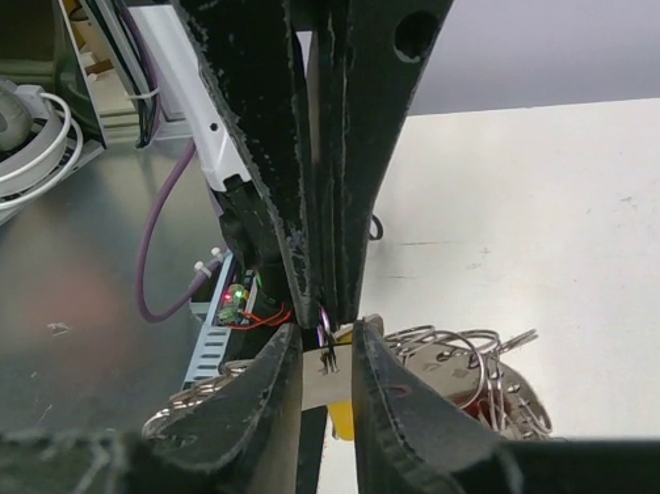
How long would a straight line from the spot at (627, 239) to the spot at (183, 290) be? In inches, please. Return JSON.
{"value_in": 16.2}

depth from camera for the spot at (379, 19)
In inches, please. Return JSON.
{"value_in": 3.7}

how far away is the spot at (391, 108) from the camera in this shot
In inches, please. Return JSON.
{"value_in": 4.2}

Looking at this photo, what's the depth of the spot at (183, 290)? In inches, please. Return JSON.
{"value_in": 21.7}

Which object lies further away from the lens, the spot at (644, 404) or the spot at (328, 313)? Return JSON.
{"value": "spot at (644, 404)"}

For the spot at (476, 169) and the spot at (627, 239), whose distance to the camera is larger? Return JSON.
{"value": "spot at (476, 169)"}

